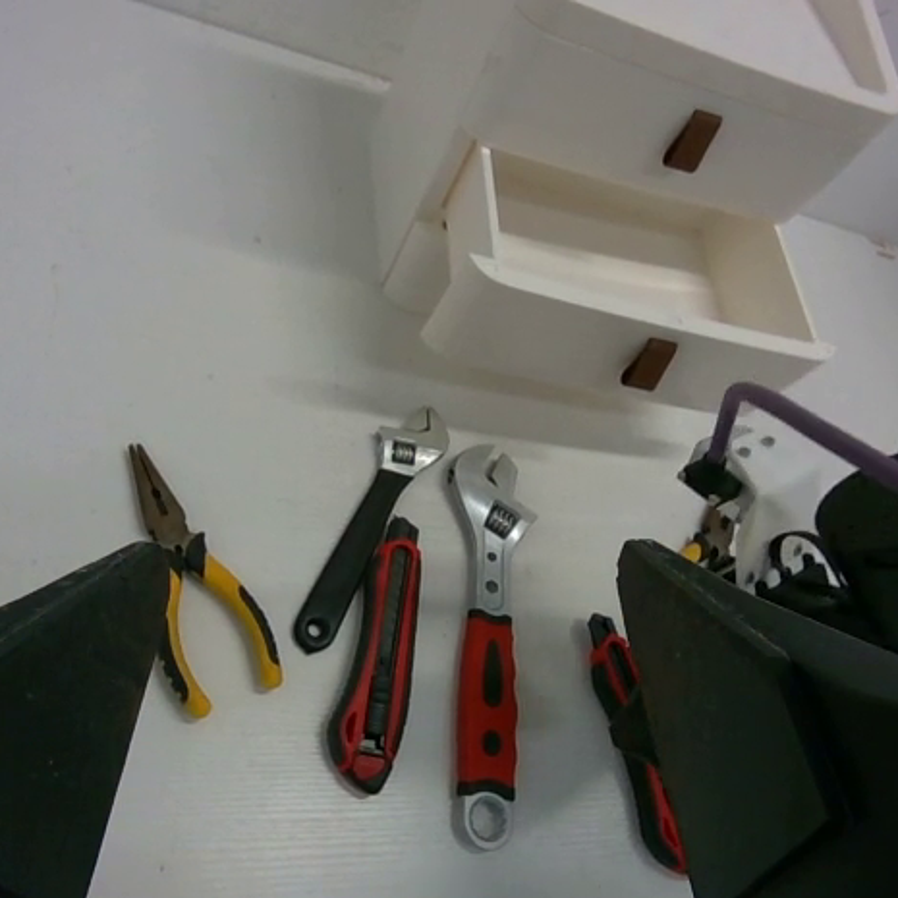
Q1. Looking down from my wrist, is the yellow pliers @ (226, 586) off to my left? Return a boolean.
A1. True

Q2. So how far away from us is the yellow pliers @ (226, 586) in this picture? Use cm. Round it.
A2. 41

